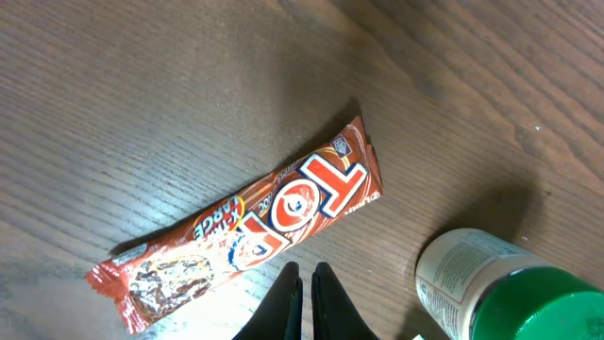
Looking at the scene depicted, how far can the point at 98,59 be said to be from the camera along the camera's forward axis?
0.17 metres

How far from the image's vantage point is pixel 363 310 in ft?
0.69

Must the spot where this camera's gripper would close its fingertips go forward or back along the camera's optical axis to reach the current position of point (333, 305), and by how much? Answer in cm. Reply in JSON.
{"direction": "back", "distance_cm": 2.9}

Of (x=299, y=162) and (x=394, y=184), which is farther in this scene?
(x=394, y=184)

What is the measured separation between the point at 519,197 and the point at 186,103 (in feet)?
0.75

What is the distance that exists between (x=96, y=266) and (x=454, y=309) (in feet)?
0.65

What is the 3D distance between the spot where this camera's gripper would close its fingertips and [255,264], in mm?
93

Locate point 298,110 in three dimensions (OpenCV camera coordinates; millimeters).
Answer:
(-3, -35, 183)

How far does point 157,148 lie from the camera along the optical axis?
0.18m

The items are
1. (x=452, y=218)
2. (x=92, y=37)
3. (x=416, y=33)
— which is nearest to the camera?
(x=92, y=37)

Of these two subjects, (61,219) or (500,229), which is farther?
(500,229)

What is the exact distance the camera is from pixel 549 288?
132 millimetres

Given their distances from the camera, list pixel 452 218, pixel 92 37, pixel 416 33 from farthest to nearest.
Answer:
pixel 452 218
pixel 416 33
pixel 92 37

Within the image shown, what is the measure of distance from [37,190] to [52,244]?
3.2 centimetres

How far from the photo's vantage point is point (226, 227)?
169 mm

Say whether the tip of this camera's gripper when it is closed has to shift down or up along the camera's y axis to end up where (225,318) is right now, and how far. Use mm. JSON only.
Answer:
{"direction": "down", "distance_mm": 62}

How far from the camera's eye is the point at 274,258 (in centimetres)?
19.5

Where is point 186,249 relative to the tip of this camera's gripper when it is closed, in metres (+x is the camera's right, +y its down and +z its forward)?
(-0.064, 0.010, 0.072)

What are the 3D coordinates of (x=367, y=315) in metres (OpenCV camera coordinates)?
(0.044, 0.100, 0.210)

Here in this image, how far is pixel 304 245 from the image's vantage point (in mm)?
196

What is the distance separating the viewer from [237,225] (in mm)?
170

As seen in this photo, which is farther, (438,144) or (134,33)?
(438,144)

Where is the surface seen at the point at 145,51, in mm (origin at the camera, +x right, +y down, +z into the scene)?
(-87, -65, 167)

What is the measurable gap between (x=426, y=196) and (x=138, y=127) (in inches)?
7.16

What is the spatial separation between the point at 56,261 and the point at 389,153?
0.21 meters

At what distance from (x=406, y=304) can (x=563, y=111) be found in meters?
0.17

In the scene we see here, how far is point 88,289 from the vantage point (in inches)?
7.18
